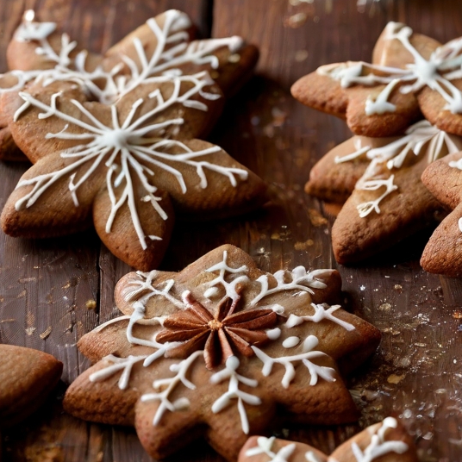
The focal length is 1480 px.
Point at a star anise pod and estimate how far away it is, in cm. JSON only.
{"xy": [215, 330], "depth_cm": 43.2}
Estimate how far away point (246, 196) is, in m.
0.473
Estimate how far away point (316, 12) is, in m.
0.547
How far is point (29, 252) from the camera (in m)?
0.473
